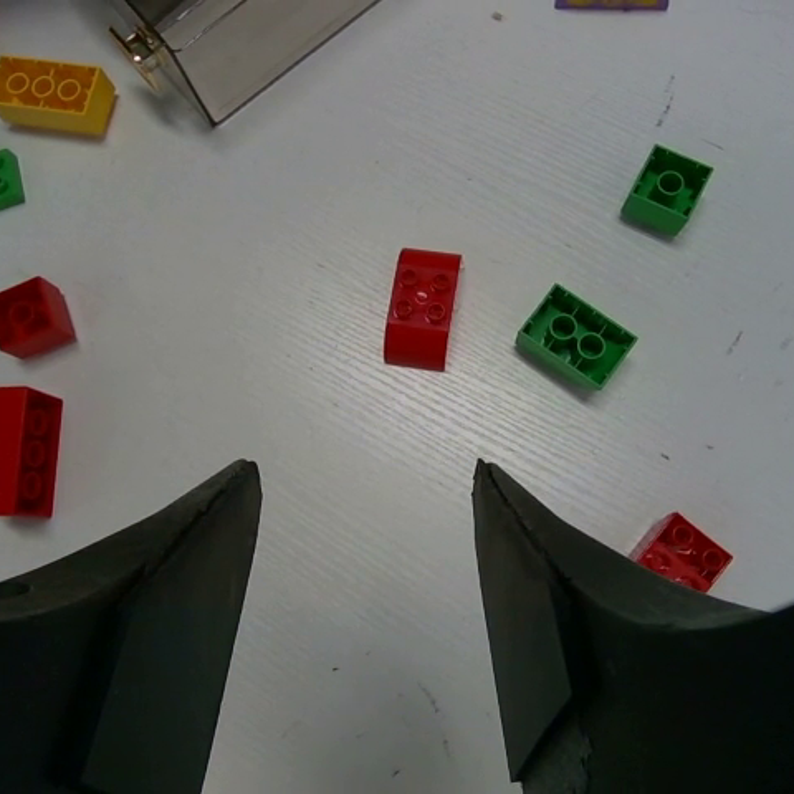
Operator: Does the small red lego @ (427, 273) have to be shifted right or left in the frame to come in line with the gripper?
Robot: left
Operator: Imagine someone sliding the small red lego @ (427, 273) over to the yellow brick @ (48, 95). Right or left, in the image?
Robot: left
Operator: Judging by the image, which way, down or up, should the small red lego @ (427, 273) go to reach the yellow brick @ (48, 95)?
Robot: up
Operator: Would the fingertips move past the yellow brick @ (48, 95) with the gripper advancing 20 inches? Return a boolean.
Robot: True
